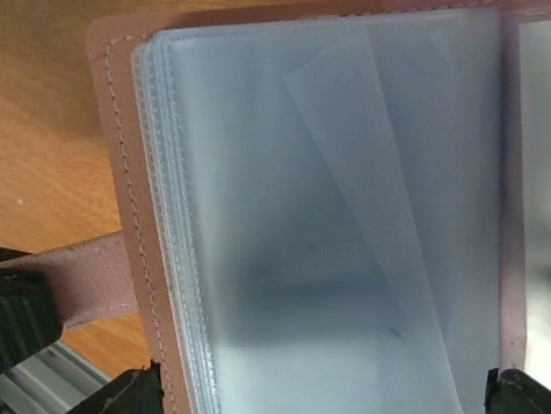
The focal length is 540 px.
Of the spot at <90, 163> and the spot at <455, 344>, the more remote from the camera is the spot at <90, 163>.
The picture puts the spot at <118, 348> at a depth of 23 cm.
Between the spot at <84, 245> and the spot at <455, 344>, the distance is 8 cm.
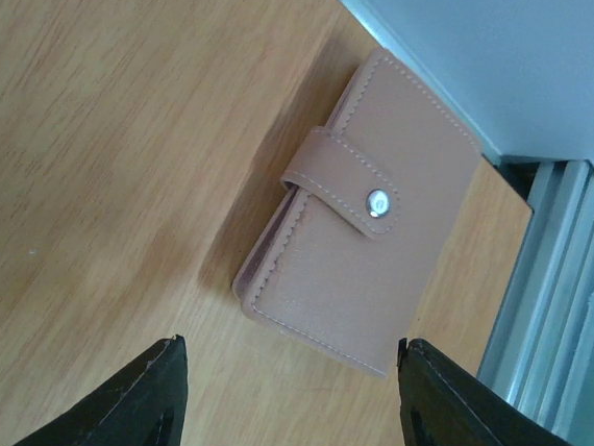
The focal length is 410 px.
Of the spot at <167, 316> and the spot at <427, 329>, the more remote from the camera is the spot at <427, 329>.
The picture puts the spot at <73, 216> at a depth of 11 cm.
Between the spot at <36, 16> and the spot at <73, 216>, the distance is 5 cm.
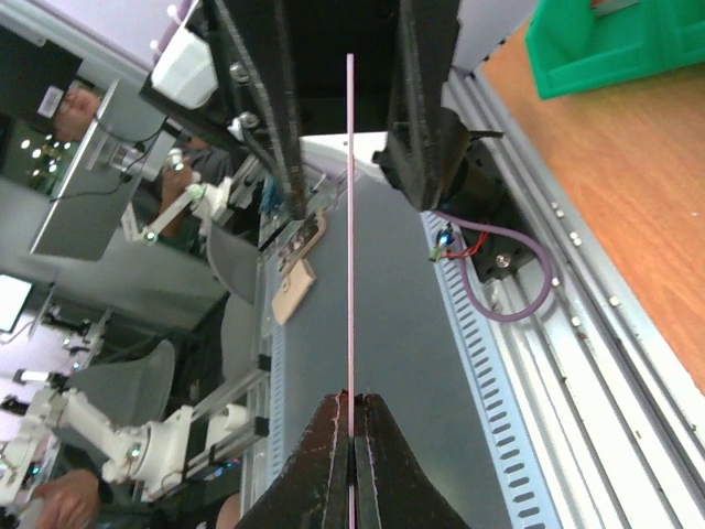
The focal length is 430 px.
Of the spot at <503, 444> and the spot at <264, 304>, the more remote from the camera is the spot at <264, 304>.
The picture puts the spot at <495, 374> at a depth of 41 cm.
Between the spot at <662, 306> and the spot at <495, 374>, the distance is 15 cm.
